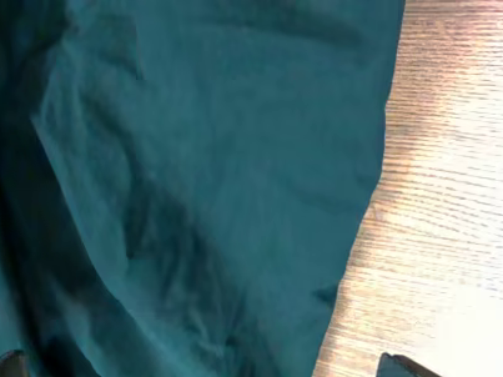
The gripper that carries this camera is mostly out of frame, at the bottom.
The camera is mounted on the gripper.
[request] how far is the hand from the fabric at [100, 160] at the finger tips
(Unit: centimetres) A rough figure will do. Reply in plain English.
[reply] The separation between the fingertips and the fabric at [100, 160] measures 19 cm.
